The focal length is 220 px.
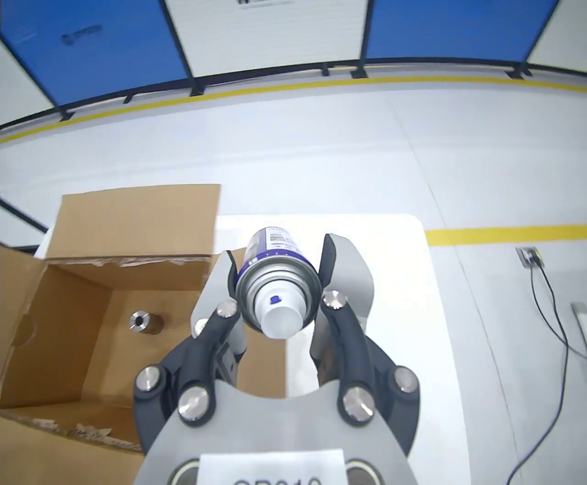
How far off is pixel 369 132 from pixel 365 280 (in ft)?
5.67

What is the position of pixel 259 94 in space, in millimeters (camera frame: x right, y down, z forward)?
(-249, -1268, 1862)

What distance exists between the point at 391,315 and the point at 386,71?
7.506ft

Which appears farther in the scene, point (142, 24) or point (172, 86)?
point (172, 86)

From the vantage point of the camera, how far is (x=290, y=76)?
1941 millimetres

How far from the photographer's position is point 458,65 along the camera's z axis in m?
1.81

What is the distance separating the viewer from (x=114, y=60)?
175.8 centimetres

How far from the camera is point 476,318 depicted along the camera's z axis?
88.5cm

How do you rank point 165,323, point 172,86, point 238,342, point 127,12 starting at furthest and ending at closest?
1. point 172,86
2. point 127,12
3. point 165,323
4. point 238,342

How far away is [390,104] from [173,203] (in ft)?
6.34

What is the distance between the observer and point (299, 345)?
392mm

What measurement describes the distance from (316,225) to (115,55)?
251.4cm

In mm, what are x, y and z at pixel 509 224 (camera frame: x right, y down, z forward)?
(1163, -96, 1096)

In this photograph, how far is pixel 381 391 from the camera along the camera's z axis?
0.224ft

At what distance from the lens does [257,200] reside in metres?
1.31

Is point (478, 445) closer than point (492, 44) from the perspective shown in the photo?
Yes

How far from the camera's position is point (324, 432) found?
5.3 centimetres

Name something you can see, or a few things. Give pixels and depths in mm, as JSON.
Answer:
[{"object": "white cap", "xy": [282, 313], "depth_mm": 88}]
